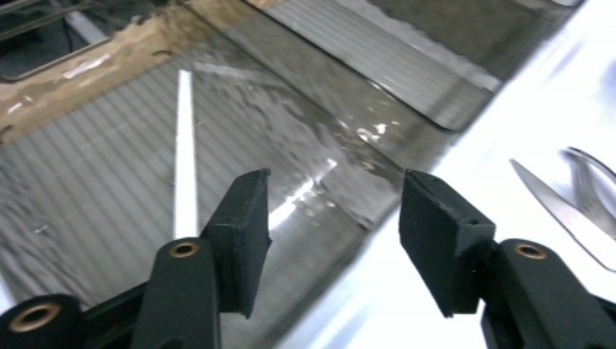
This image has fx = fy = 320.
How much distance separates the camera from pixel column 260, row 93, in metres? Maybe 0.275 metres.
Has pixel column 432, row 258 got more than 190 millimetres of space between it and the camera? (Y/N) N
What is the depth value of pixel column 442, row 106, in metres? Depth: 0.280 metres.
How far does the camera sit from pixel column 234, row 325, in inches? 7.3 inches or so.
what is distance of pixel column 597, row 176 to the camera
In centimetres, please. Roughly 25.4 centimetres.
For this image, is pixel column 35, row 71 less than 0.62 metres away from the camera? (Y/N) Y
